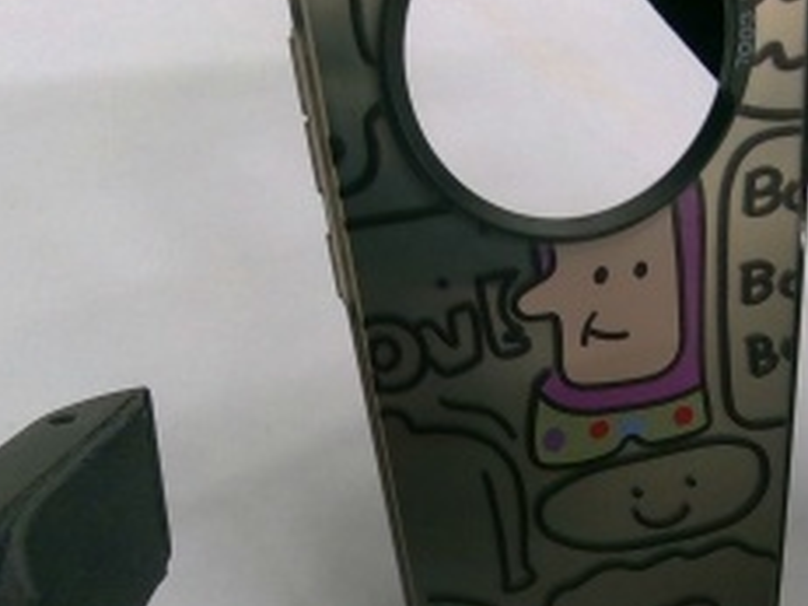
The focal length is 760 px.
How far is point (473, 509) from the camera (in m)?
0.142
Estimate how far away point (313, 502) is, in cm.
20.0
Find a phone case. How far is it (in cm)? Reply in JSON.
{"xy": [578, 345], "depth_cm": 13.1}
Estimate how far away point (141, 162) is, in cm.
22.5
